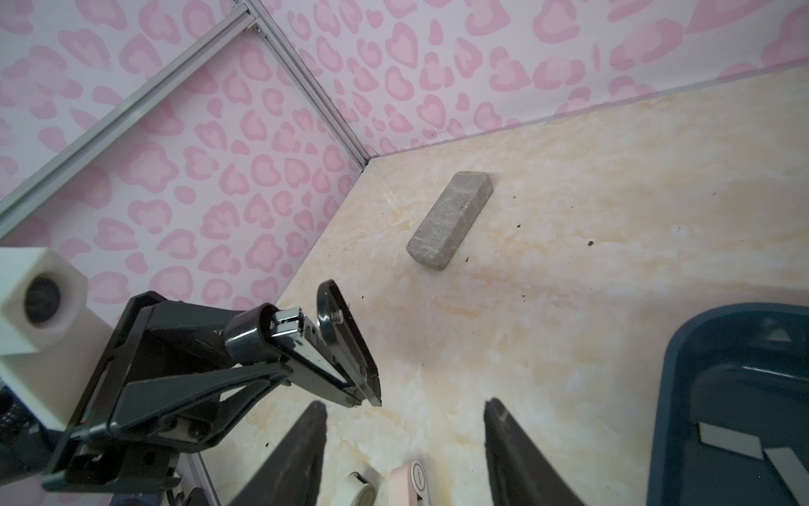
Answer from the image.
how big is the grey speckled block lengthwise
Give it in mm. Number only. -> 164
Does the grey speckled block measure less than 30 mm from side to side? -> No.
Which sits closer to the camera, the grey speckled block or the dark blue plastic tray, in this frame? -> dark blue plastic tray
